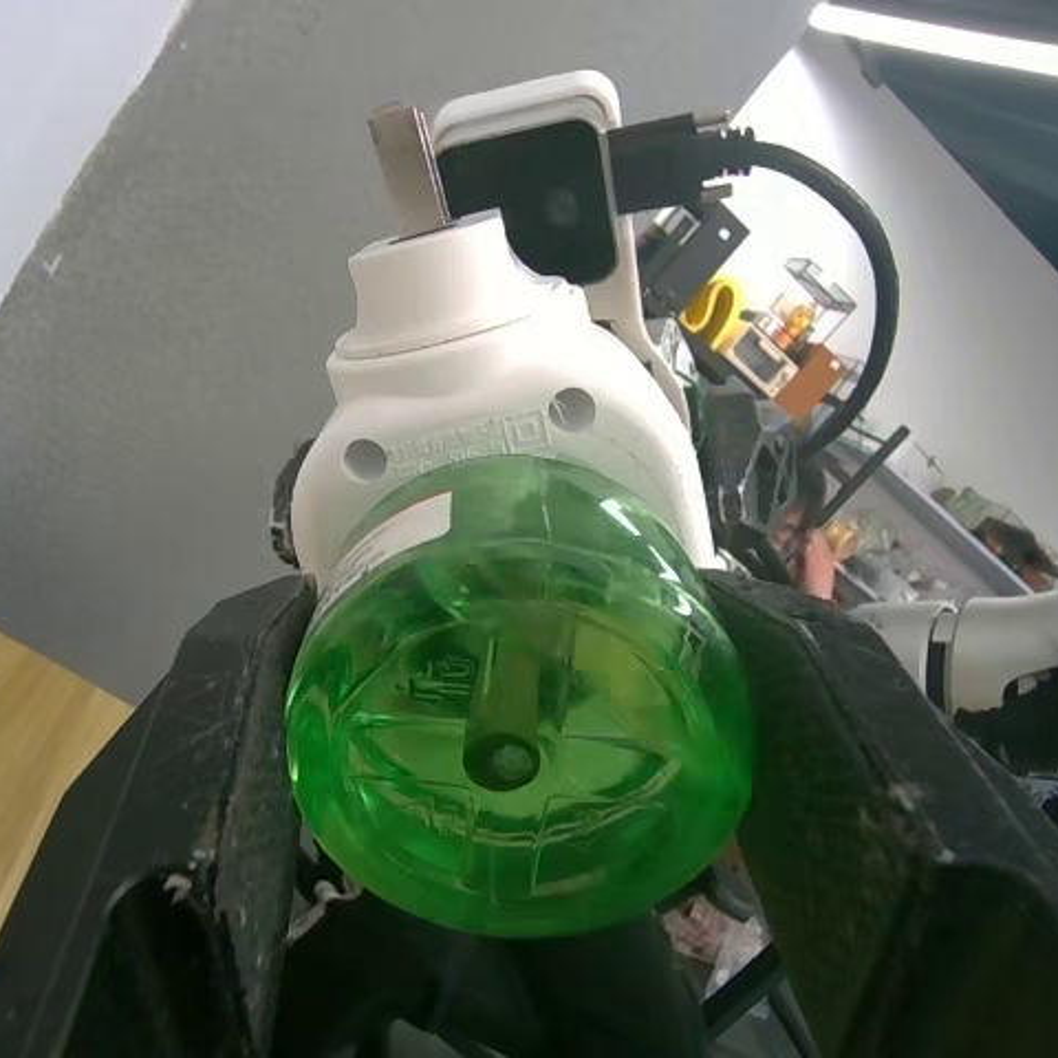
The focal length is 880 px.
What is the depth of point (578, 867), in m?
0.08
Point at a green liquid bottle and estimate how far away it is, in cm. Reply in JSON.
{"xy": [519, 732], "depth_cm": 7.9}
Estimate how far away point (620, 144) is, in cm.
20.7
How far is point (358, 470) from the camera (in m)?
0.11
